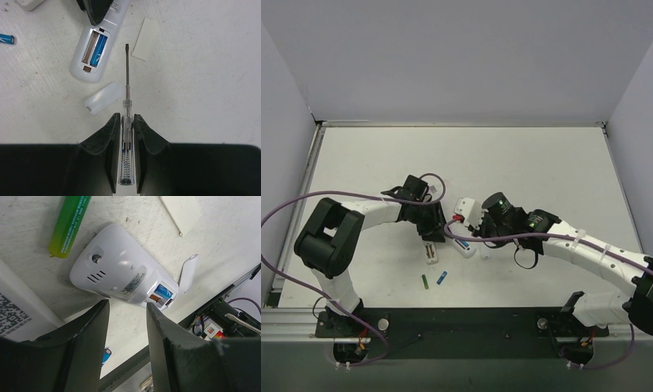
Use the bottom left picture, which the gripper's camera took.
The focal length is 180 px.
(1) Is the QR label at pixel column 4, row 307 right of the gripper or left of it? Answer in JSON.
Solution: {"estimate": "left"}
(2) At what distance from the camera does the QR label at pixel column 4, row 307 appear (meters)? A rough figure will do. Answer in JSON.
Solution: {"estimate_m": 0.07}
